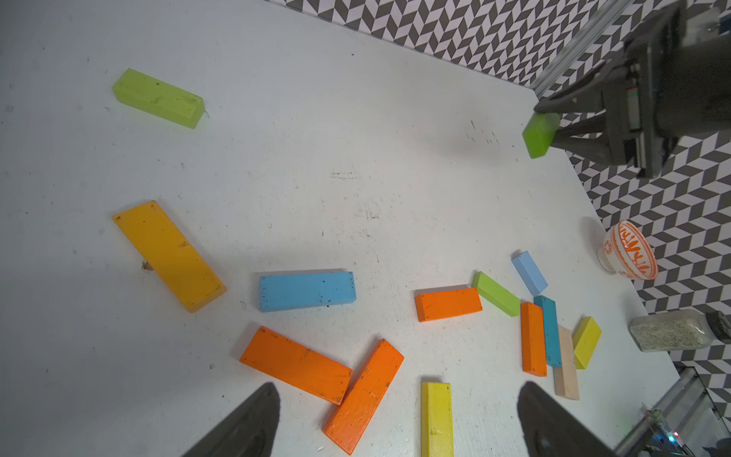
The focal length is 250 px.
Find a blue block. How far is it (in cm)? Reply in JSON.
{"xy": [308, 290], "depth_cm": 24.4}
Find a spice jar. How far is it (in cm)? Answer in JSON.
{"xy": [672, 329], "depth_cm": 41.8}
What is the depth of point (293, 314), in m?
0.24
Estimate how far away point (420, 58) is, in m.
0.53
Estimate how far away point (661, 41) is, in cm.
17.8
